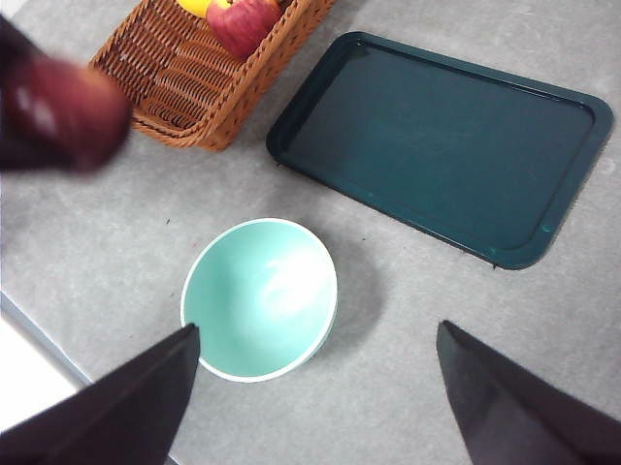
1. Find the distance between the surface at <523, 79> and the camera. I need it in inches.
15.0 in
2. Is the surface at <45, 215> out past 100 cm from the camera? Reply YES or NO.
NO
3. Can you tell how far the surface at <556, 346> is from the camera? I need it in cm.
29.9 cm
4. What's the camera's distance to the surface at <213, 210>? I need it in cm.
42.4 cm
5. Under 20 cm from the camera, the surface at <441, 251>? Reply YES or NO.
NO
